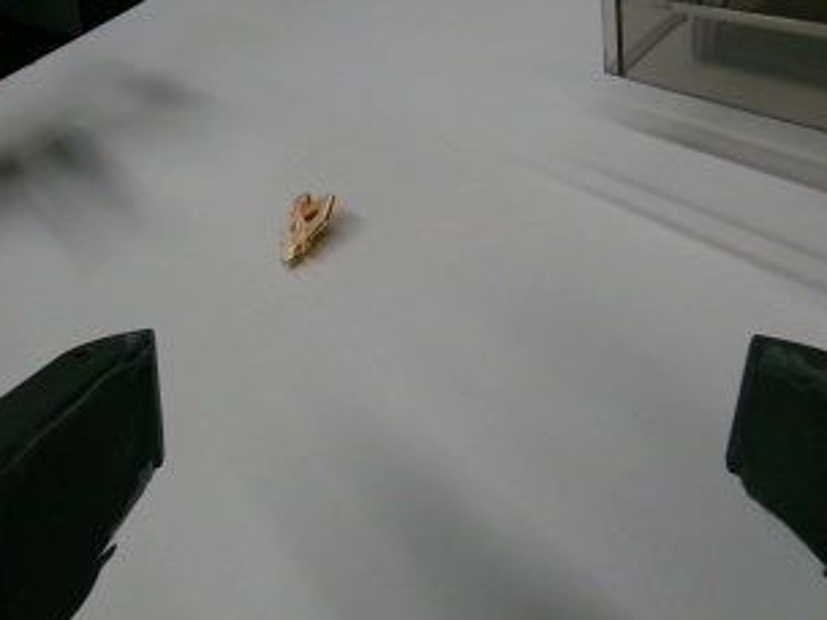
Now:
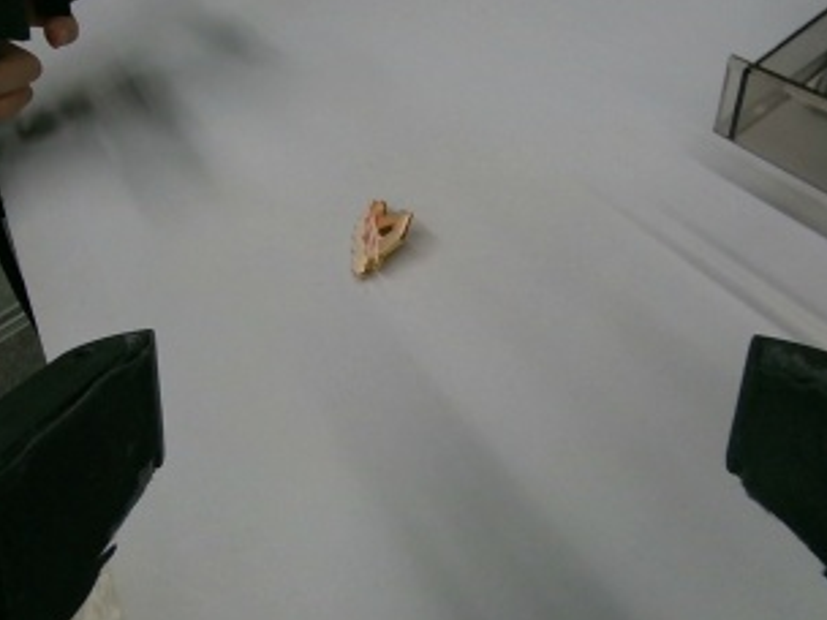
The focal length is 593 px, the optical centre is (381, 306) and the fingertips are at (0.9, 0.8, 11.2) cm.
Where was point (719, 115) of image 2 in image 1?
[605, 56]
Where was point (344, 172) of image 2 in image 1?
[267, 179]
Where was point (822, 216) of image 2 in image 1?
[724, 144]
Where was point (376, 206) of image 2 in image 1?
[299, 199]
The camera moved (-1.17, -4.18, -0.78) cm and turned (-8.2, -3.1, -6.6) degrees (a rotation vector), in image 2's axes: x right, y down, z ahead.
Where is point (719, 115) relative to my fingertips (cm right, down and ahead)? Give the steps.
In image 1: (605, 56)
Lens distortion: small
Without the rotation = (605, 56) rotated by (8.2, 3.1, 6.6) degrees = (696, -26)
Shift in y = -26 - 115 = -141 px
Pixels from centre = -26 - 306 = -332 px
Depth = (focal length * move down - pixels from centre * move ahead) / shift = (593 * (-4.18) - (-332) * (-0.78)) / (-141) = (-2478.74 - 258.96) / (-141) = -2737.7 / (-141) = 19.4 cm
Right of the camera: about 11.2 cm
Down from the camera: about -6.3 cm
Offset = (right, down, depth) - fingertips = (11.2, -6.3, 19.4) - (0.9, 0.8, 11.2) = (10.3, -7.1, 8.2) cm
Would the fingertips close on that exact spot? no
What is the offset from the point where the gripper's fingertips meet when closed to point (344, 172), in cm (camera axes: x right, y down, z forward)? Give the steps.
In image 1: (267, 179)
Lens distortion: small
Without the rotation = (267, 179) rotated by (8.2, 3.1, 6.6) degrees = (317, 77)
Shift in y = 77 - 172 = -95 px
Pixels from centre = 77 - 306 = -229 px
Depth = (focal length * move down - pixels from centre * move ahead) / shift = (593 * (-4.18) - (-229) * (-0.78)) / (-95) = (-2478.74 - 178.62) / (-95) = -2657.36 / (-95) = 28.0 cm
Right of the camera = (x - centre x) * depth / focal length = (344 - 381) * 28.0 / 593 = -1.7 cm
Down from the camera = (y - centre y) * depth / focal length = (172 - 306) * 28.0 / 593 = -6.3 cm
Offset = (right, down, depth) - fingertips = (-1.7, -6.3, 28.0) - (0.9, 0.8, 11.2) = (-2.6, -7.1, 16.8) cm
Would the fingertips close on that exact spot? no
